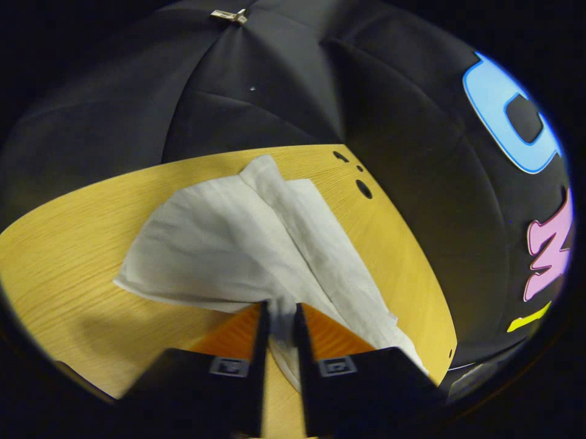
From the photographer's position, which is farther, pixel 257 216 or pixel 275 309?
pixel 257 216

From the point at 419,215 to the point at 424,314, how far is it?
0.947ft

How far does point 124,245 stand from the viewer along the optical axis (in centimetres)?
8.9

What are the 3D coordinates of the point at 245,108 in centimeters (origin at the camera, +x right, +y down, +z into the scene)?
(-12.0, -33.2, 42.6)

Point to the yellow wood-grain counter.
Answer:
[72,256]

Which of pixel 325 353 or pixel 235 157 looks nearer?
pixel 325 353

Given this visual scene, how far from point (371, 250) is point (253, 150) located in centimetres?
23.9

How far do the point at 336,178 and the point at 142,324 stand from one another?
0.345 metres

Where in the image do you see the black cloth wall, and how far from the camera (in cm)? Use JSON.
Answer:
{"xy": [256, 79], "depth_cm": 36.0}

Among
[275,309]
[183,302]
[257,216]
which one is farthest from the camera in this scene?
[257,216]

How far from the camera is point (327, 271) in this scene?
0.182 metres

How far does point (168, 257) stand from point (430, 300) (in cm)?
55.6

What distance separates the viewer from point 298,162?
0.283 metres

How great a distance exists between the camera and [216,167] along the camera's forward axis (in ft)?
0.566

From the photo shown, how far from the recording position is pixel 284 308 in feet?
0.427

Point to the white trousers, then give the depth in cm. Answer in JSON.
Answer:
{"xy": [249, 244], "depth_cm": 14.9}

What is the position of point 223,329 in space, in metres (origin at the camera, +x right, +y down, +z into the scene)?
(-0.035, 0.066, 0.082)

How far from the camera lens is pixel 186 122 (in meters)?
0.399

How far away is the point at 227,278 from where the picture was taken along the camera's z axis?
0.396 ft

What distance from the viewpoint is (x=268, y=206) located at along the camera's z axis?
18.8 cm
